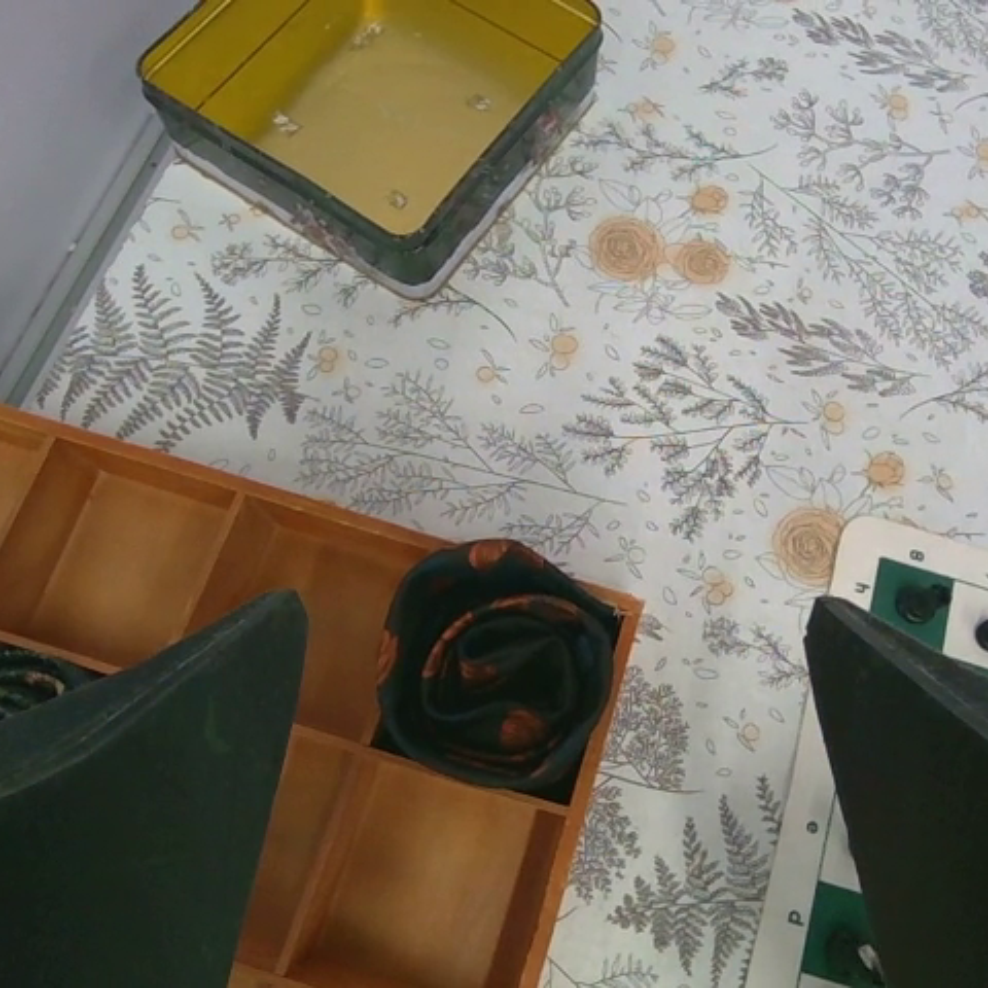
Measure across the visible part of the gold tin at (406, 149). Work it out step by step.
Actual size ~ 18.9 cm
Edge pixels: (180, 149), (550, 149)
Size in pixels = 550 - 180 = 370 px
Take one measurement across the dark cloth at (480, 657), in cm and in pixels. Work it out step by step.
Actual size ~ 8.7 cm
Edge pixels: (386, 626), (606, 700)
Size in pixels = sqrt((606 - 386)**2 + (700 - 626)**2) = 232 px
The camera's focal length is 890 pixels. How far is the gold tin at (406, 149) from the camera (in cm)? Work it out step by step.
Distance from the camera = focal length * actual size / size in pixels = 890 * 18.9 / 370 = 45.5 cm
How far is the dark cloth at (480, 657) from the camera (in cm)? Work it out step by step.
Distance from the camera = focal length * actual size / size in pixels = 890 * 8.7 / 232 = 33.4 cm
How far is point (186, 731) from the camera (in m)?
0.102
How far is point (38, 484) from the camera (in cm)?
36.4
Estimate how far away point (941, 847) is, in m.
0.097
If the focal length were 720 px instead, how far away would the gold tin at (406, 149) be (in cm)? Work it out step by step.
Distance from the camera = focal length * actual size / size in pixels = 720 * 18.9 / 370 = 36.8 cm
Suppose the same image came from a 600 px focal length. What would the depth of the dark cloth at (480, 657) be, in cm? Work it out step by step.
Distance from the camera = focal length * actual size / size in pixels = 600 * 8.7 / 232 = 22.5 cm
